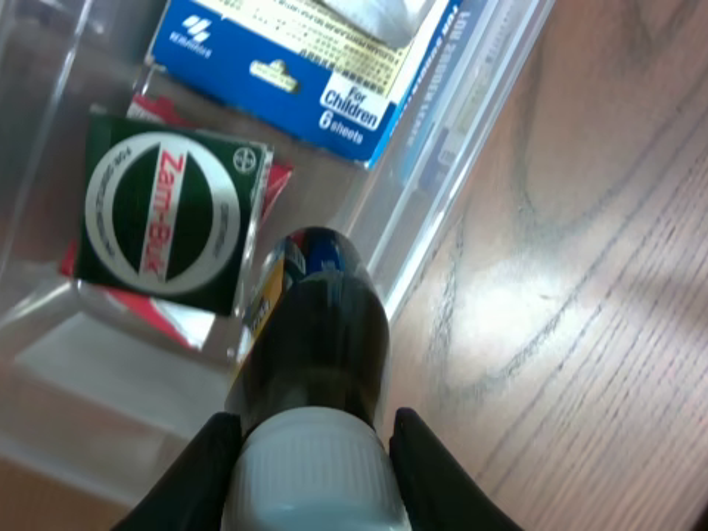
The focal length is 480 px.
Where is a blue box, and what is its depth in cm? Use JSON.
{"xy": [273, 56], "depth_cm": 18.8}
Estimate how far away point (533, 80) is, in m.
0.224
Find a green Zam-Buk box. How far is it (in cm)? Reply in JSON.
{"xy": [174, 189], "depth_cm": 16.3}
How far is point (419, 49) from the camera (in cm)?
19.5
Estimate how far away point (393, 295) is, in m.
0.243
